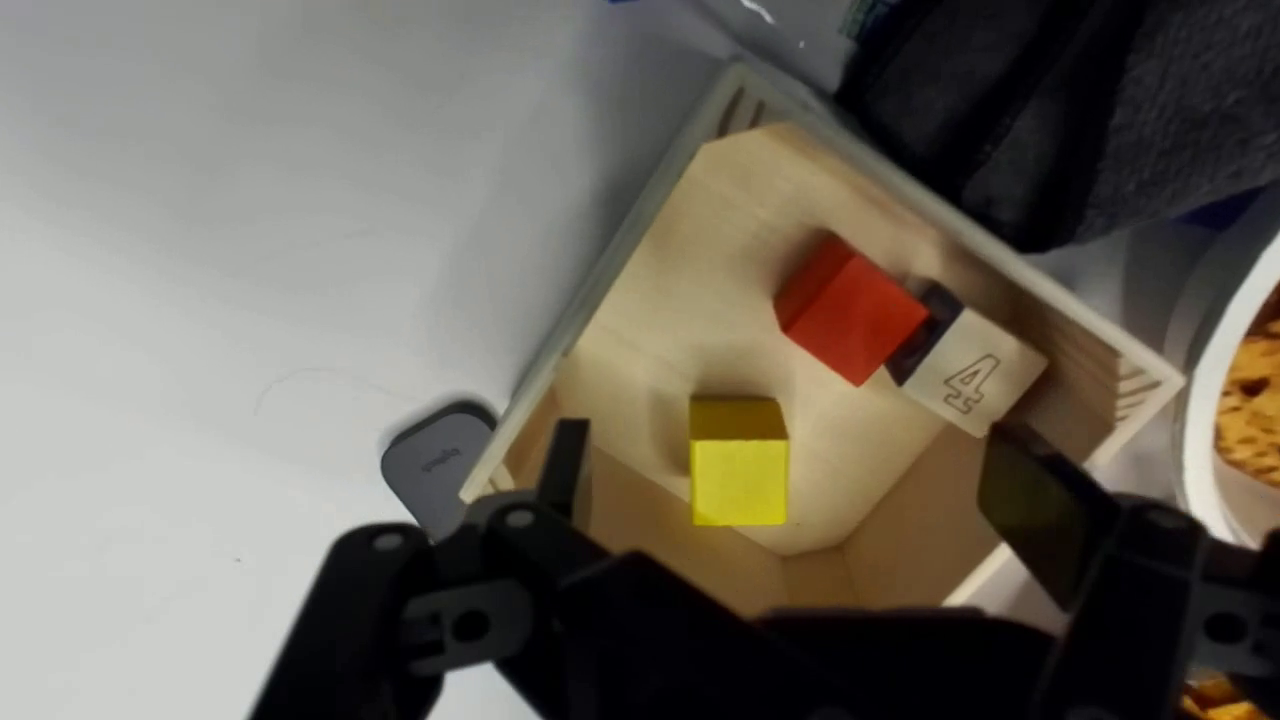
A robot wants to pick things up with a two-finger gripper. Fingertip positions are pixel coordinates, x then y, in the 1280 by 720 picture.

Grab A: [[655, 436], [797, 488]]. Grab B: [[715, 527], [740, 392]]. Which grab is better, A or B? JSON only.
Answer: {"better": "A", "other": "blocked"}

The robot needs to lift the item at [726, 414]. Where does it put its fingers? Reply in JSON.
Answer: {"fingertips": [[657, 444], [812, 444]]}

